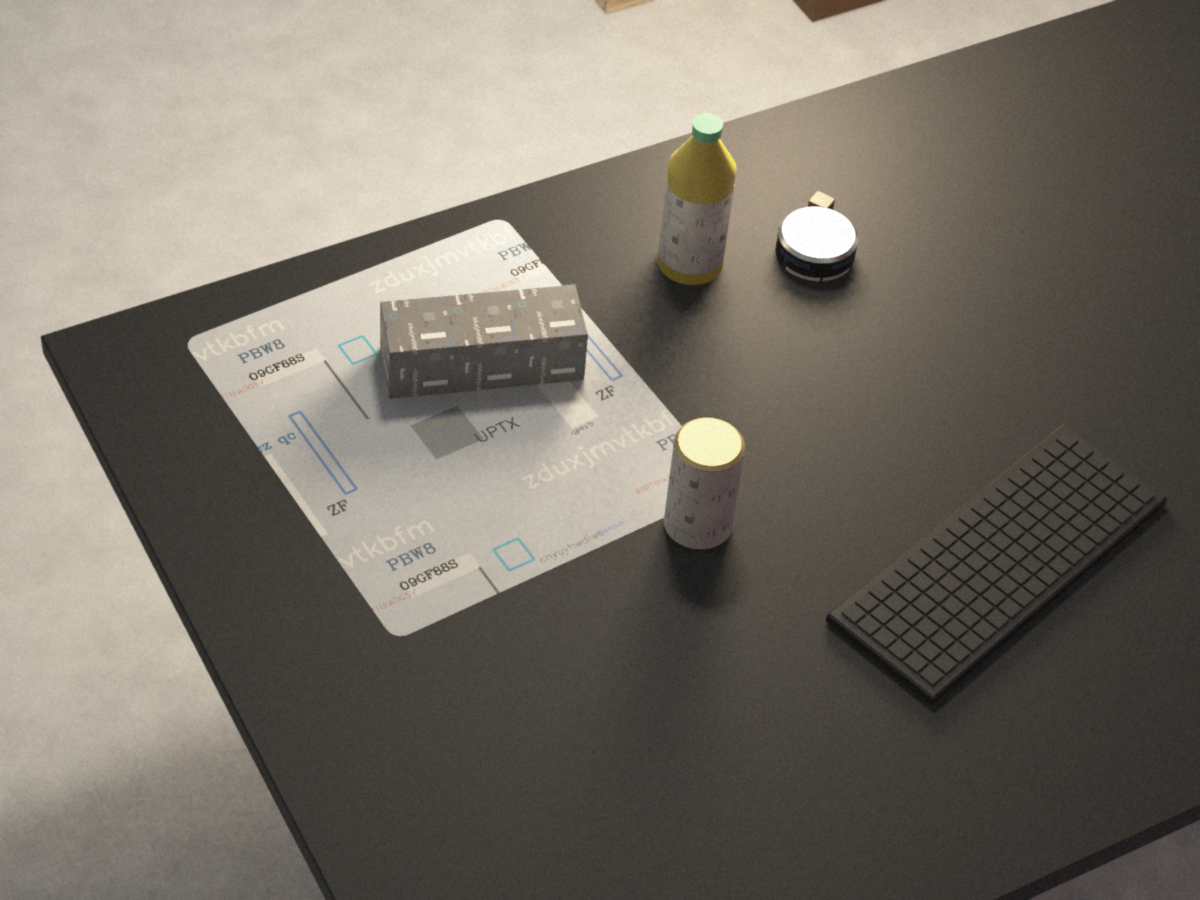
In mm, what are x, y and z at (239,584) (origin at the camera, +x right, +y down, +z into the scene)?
(-334, 125, 2273)

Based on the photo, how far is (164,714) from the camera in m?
2.895

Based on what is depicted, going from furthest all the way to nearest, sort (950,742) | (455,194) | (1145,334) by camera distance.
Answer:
(455,194) → (1145,334) → (950,742)

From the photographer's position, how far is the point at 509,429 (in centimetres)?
242.0

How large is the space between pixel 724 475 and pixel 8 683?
1079mm

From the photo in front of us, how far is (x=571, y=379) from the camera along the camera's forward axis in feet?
8.087

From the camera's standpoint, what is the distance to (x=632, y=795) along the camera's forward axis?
7.045 ft

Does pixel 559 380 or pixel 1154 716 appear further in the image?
pixel 559 380

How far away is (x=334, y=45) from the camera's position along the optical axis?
3.716m

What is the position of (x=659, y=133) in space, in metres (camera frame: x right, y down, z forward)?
(0.088, -0.469, 3.630)

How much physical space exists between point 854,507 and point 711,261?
1.087 ft

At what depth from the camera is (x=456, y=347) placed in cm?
239.8

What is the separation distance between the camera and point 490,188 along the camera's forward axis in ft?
11.578

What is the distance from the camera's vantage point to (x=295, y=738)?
216.4 cm

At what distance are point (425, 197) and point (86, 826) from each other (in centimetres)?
112.0

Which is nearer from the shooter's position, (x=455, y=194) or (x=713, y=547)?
(x=713, y=547)

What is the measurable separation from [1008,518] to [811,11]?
5.348 feet
